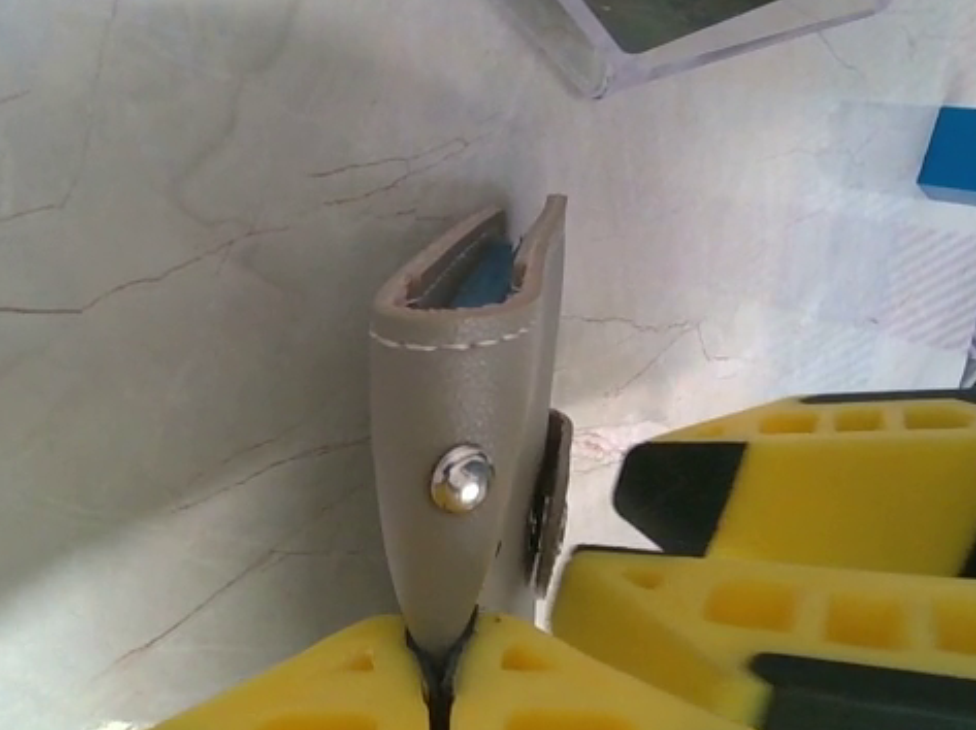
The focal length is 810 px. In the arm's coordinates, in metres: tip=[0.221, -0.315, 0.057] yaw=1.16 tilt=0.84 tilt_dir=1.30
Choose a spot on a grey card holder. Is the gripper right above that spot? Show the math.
Grey card holder: pixel (471, 444)
Spot straight below the gripper: (234, 538)
Offset right in the image ≈ 0.001 m
Offset up in the image ≈ 0.029 m
Image right, in the arm's axes = (cos(yaw), sin(yaw)) = (cos(1.16), sin(1.16)) = (0.399, 0.917)
Image up, in the arm's axes = (-sin(yaw), cos(yaw)) = (-0.917, 0.399)
Move = offset right * image right + offset up * image up = 0.001 * (0.399, 0.917) + 0.029 * (-0.917, 0.399) = (-0.026, 0.012) m
New position = tip + move = (0.221, -0.315) + (-0.026, 0.012) = (0.195, -0.303) m
Distance to move = sqrt((-0.026)^2 + 0.012^2) = 0.029 m
Lined up (within 0.02 m)? 0.029 >= 0.02, so no
